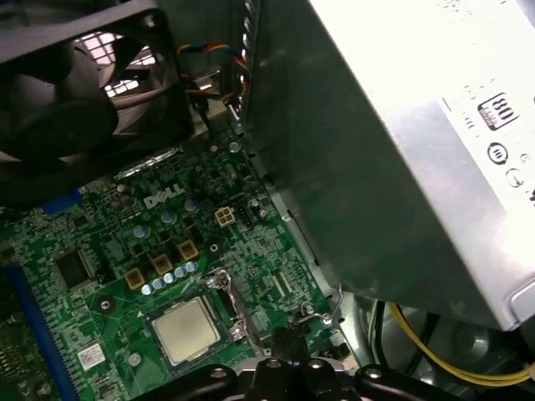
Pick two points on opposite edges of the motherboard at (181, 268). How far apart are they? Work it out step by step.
True size ≈ 16.3 cm
Edge pixels: (37, 332), (284, 223)
Size in pixels = sqrt((284 - 37)^2 + (332 - 223)^2) = 270 px
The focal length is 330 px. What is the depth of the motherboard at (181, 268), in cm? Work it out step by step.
Depth = focal length * true size / size in pixels = 330 * 16.3 / 270 = 19.9 cm
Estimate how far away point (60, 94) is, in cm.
11.1
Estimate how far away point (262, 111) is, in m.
0.185
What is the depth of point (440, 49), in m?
0.097
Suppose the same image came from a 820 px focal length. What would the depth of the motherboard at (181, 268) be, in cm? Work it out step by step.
Depth = focal length * true size / size in pixels = 820 * 16.3 / 270 = 49.5 cm
